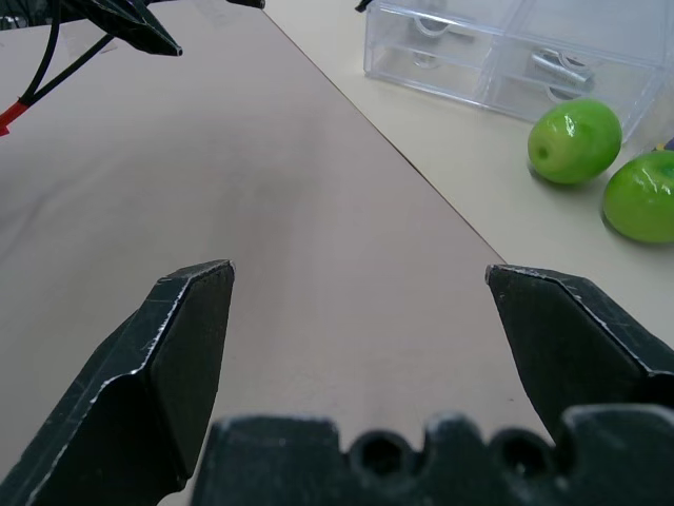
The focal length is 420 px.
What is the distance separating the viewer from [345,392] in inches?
8.91

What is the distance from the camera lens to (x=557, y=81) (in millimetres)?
382

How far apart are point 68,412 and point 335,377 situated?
0.618 feet

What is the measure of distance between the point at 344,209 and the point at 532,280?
0.807 ft

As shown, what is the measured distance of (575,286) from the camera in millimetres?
74

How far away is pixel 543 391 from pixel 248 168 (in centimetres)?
31.4

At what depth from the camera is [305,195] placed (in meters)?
0.334

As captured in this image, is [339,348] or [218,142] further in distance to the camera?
[218,142]

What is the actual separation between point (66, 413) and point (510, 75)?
0.447m

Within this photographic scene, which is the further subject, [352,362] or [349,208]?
[349,208]

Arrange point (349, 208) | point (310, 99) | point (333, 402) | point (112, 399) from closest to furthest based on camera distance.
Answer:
point (112, 399)
point (333, 402)
point (349, 208)
point (310, 99)

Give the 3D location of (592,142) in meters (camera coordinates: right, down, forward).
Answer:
(0.191, -0.080, 0.301)

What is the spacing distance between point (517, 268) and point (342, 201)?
9.53 inches

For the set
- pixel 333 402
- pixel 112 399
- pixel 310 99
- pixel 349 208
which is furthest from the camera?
pixel 310 99

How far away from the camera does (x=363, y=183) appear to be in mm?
347

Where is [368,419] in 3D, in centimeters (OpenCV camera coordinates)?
(1.9, 8.7, 21.6)

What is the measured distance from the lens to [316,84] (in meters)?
0.460

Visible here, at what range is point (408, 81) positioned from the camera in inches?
18.04

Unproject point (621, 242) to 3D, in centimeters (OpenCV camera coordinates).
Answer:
(21.7, -0.7, 30.7)

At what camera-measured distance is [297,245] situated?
0.298 meters

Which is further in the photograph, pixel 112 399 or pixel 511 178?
pixel 511 178

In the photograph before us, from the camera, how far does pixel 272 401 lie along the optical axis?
0.731 feet

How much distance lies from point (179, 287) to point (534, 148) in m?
0.337
